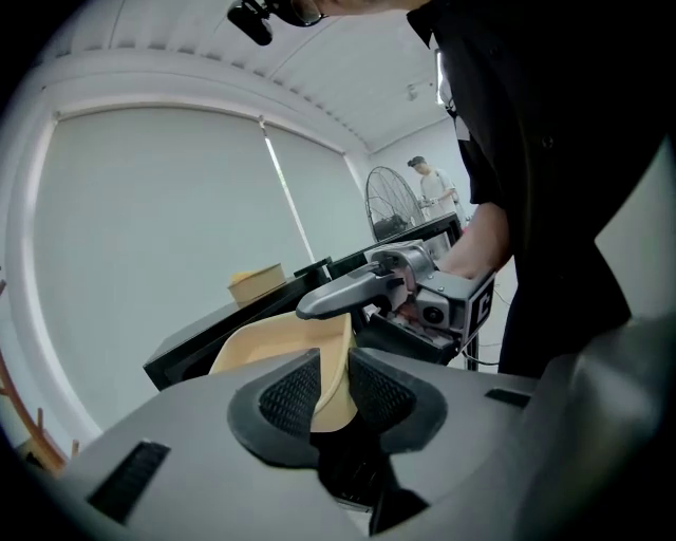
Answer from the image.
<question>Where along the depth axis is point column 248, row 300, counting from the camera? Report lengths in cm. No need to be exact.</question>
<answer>27</answer>
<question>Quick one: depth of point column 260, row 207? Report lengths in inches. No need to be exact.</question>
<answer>41</answer>
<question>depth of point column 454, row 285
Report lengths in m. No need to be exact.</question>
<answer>0.12</answer>
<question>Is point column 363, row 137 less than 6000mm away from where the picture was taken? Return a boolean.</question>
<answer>true</answer>
